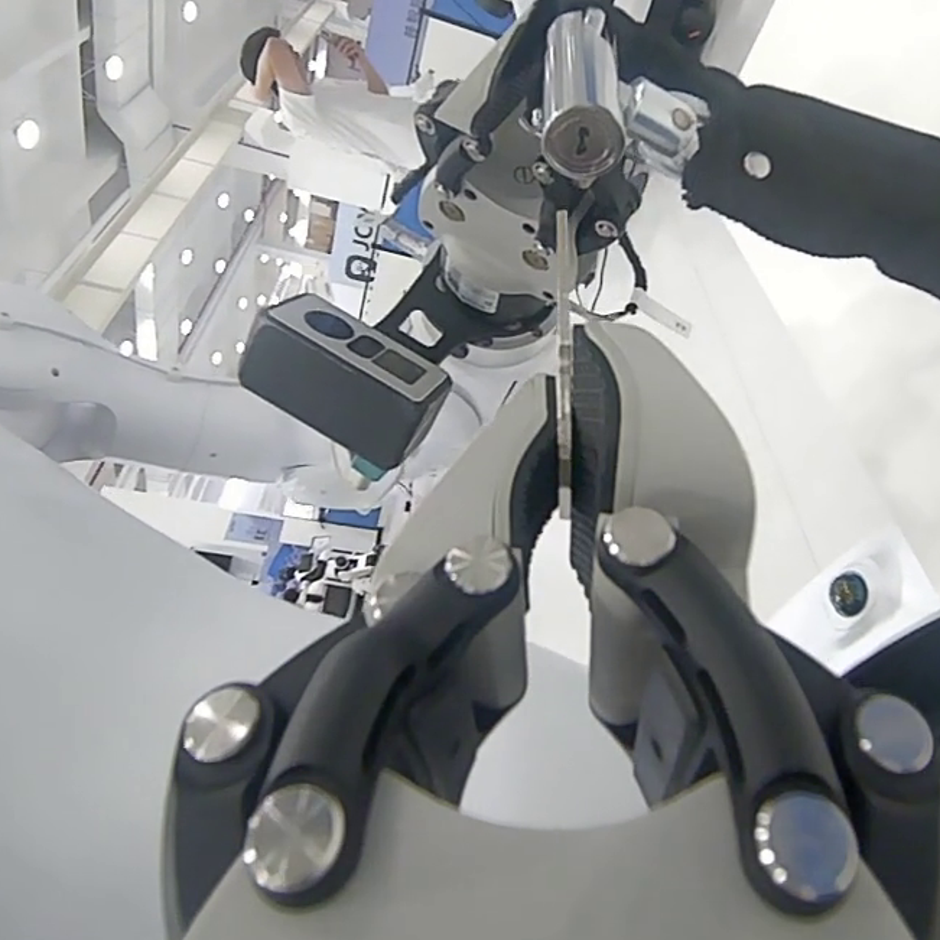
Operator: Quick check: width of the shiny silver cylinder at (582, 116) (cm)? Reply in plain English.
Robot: I'd put it at 1.9 cm.
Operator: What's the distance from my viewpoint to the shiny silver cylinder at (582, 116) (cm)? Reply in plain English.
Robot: 16.6 cm or so.
